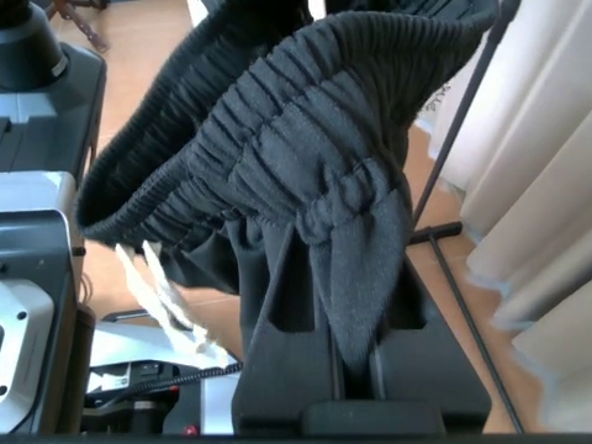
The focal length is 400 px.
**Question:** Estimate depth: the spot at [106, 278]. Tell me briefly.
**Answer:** That's 1.32 m.

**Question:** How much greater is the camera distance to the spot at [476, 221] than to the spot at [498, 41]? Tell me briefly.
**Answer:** It's 0.58 m deeper.

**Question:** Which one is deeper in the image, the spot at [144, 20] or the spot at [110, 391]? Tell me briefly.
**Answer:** the spot at [144, 20]

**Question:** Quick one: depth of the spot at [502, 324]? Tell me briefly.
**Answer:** Close to 1.20 m.

